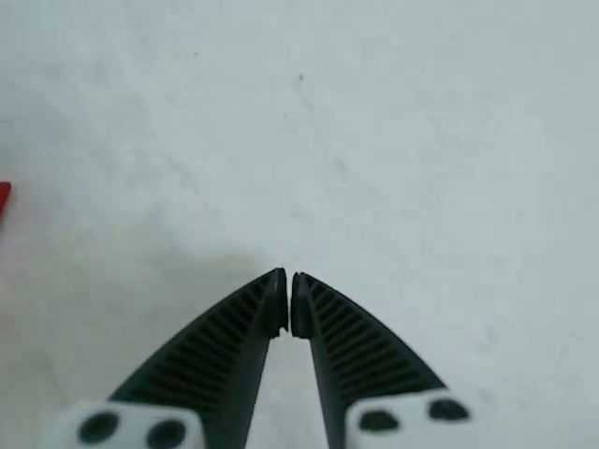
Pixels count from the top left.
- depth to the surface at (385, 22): 13.5 cm.
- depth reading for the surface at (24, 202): 13.6 cm.
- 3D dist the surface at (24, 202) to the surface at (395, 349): 12.1 cm.
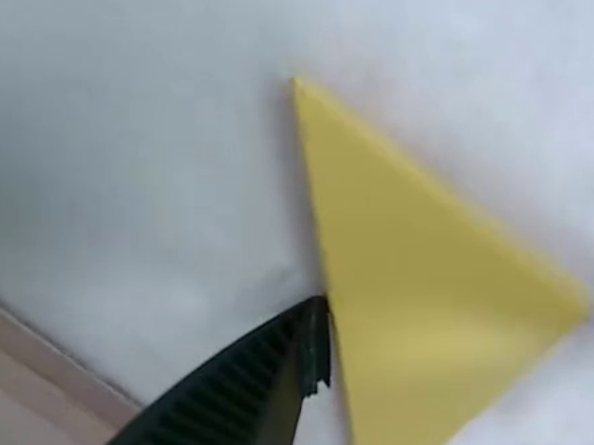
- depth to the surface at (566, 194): 11.2 cm.
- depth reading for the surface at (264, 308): 13.1 cm.
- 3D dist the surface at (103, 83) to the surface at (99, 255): 3.7 cm.
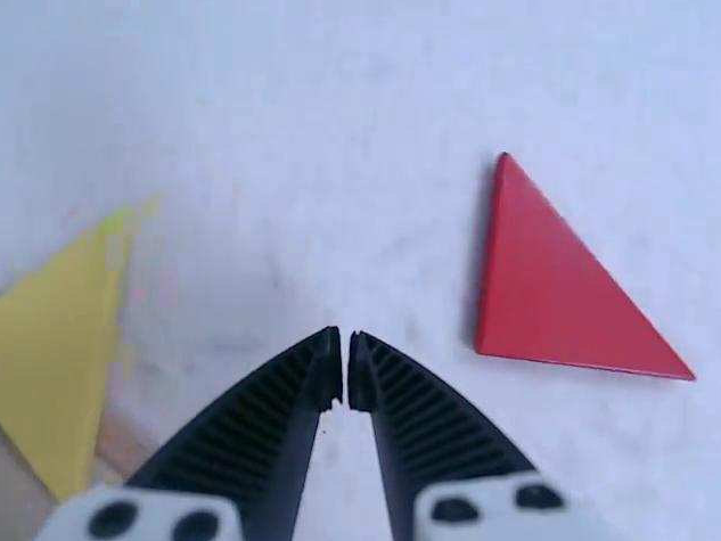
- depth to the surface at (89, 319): 17.8 cm.
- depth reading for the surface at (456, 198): 17.8 cm.
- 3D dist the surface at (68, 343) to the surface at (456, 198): 14.2 cm.
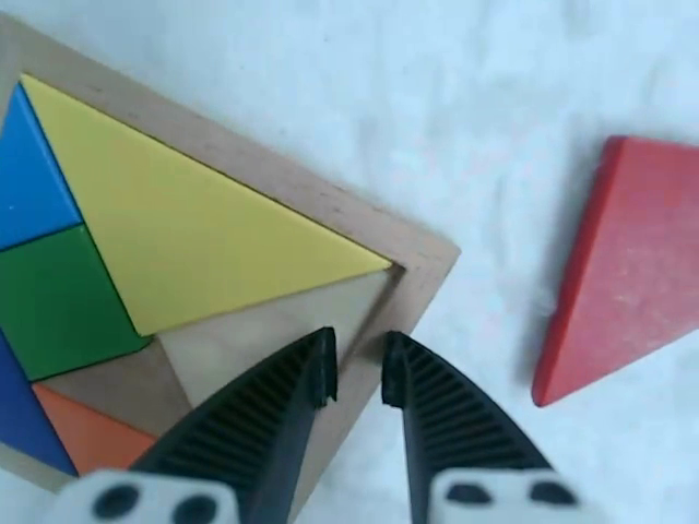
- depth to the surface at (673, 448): 13.3 cm.
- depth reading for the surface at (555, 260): 12.0 cm.
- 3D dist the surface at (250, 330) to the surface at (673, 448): 11.8 cm.
